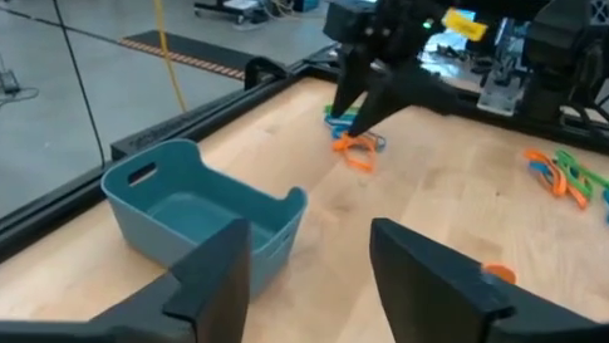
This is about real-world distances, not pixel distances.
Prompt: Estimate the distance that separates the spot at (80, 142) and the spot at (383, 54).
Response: Around 82.5 inches.

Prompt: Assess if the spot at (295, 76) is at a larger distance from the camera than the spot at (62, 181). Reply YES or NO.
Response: NO.

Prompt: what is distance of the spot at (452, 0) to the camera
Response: Around 15.5 inches.

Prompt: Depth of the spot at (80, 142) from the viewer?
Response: Around 82.0 inches.

